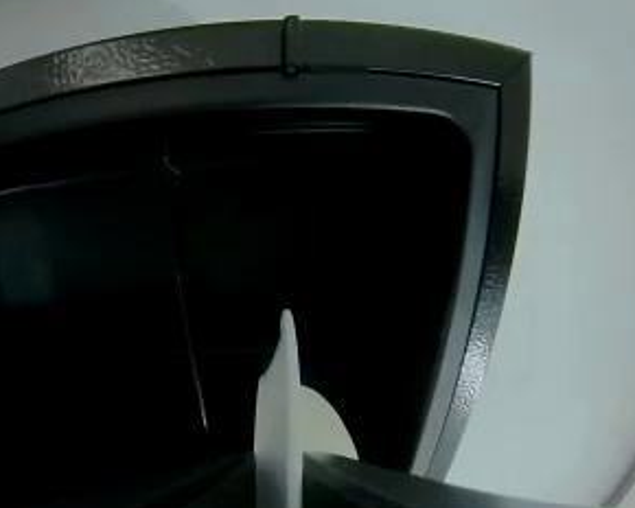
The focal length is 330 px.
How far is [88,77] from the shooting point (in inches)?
4.03

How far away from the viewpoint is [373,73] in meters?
0.122

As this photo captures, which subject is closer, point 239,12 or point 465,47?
point 465,47

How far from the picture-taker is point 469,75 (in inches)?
4.96

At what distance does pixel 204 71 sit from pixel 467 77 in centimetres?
10.3

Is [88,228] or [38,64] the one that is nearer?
[38,64]

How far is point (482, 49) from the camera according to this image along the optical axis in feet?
0.403

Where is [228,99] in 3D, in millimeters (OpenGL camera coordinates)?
(-32, 59, -117)

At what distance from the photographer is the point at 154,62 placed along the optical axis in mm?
106

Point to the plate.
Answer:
(281, 491)

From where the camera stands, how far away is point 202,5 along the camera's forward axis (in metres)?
0.459

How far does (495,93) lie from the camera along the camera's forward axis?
0.424 ft

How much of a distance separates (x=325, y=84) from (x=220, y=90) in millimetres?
39

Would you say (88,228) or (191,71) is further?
(88,228)

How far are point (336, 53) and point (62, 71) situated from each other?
4.15 inches

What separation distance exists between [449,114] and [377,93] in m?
0.032

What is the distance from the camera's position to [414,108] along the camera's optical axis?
128mm

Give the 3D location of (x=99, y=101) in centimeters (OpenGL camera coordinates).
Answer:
(-8.1, 6.1, -10.6)
